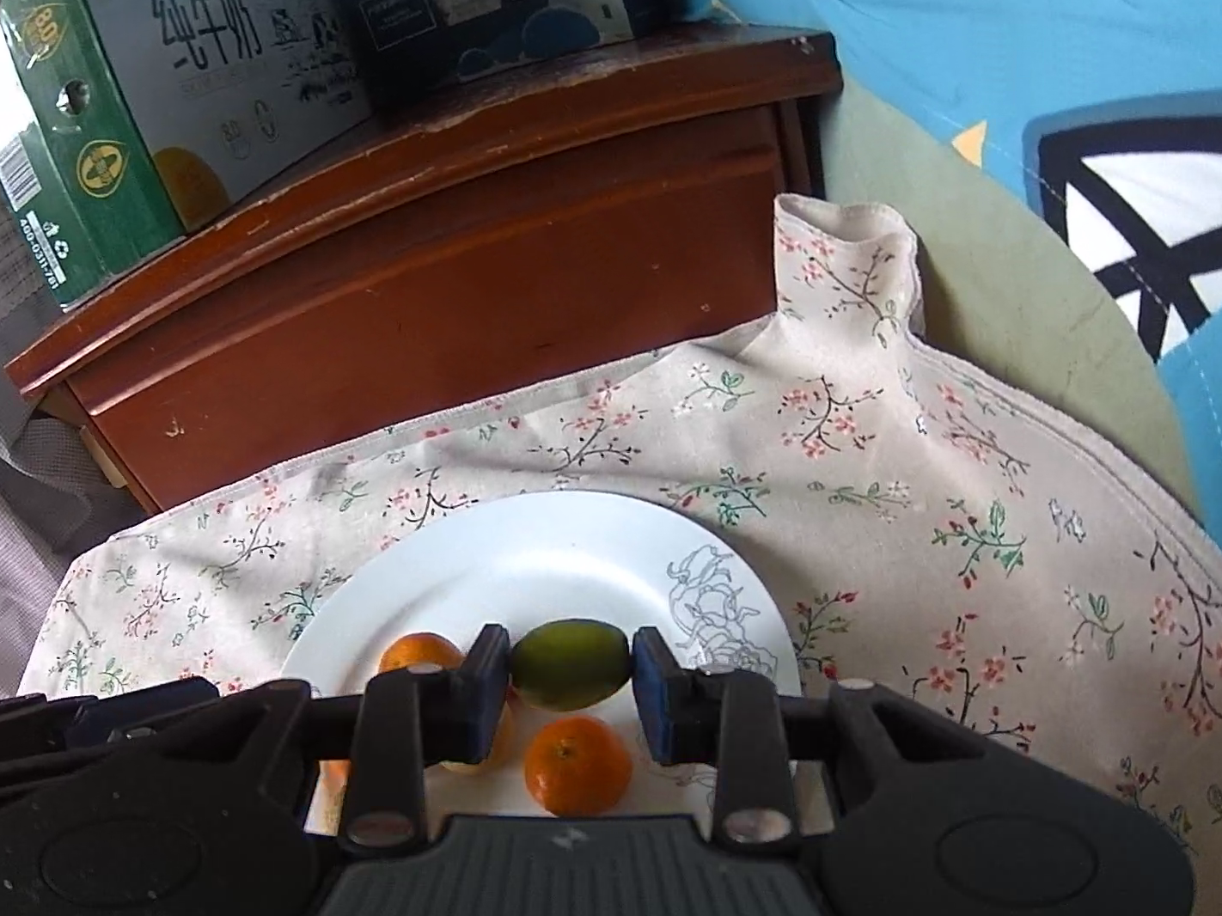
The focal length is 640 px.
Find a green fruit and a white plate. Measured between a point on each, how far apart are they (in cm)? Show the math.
Green fruit: at (574, 662), depth ≈ 13.4 cm
White plate: at (522, 562), depth ≈ 26.7 cm
Gap across the image ≈ 2.2 cm
Depth gap = 26.7 − 13.4 = 13.3 cm
Distance = √(gap across the image² + depth gap²) = √(2.2² + 13.3²) = 13.5 cm
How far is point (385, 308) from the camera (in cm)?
30.4
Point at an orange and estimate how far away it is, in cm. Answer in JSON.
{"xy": [578, 767], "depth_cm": 17.4}
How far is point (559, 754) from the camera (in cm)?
17.7
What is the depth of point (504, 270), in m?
0.298
